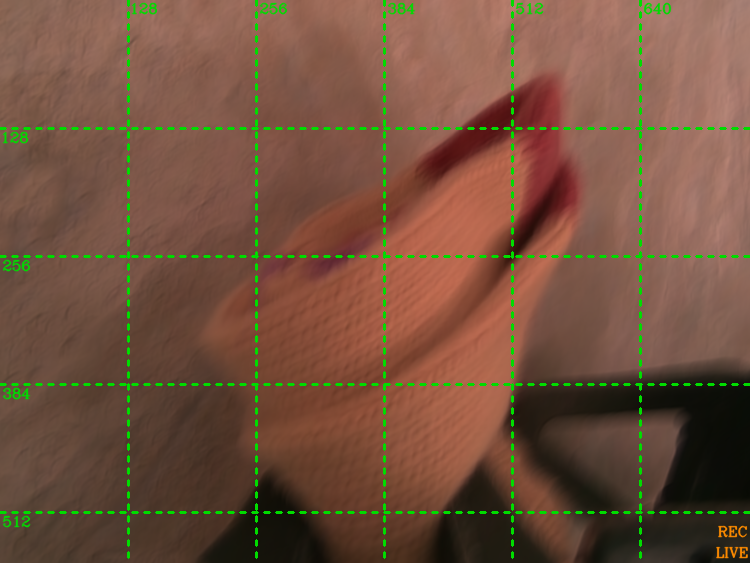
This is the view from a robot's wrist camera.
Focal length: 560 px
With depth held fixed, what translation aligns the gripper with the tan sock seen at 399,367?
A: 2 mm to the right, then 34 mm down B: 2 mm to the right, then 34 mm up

B

